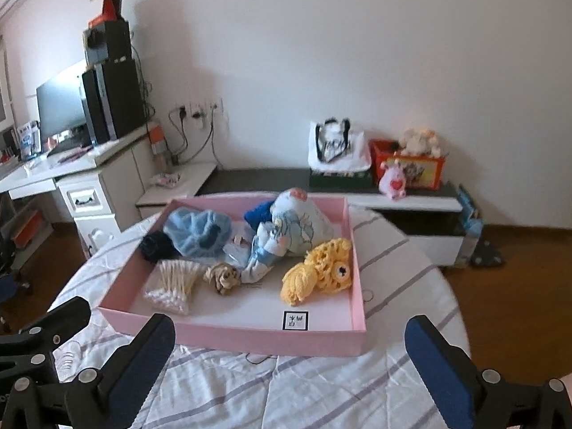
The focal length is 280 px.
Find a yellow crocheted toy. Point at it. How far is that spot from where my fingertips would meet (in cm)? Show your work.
Where the fingertips would meet: pixel (290, 315), depth ≈ 12.9 cm
Yellow crocheted toy: pixel (324, 270), depth ≈ 31.2 cm
Ahead = object depth - fingertip depth = 31.2 - 12.9 = 18.3 cm
Right of the fingertips ≈ 4.1 cm
Down from the fingertips ≈ -0.1 cm
Distance = √(ahead² + right² + down²) = √(18.3² + 4.1² + (-0.1)²) = 18.8 cm
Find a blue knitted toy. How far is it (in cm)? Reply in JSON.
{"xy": [198, 234], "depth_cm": 36.9}
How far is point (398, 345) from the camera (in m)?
0.263
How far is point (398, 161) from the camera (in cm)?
111.7
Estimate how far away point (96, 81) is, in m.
0.868
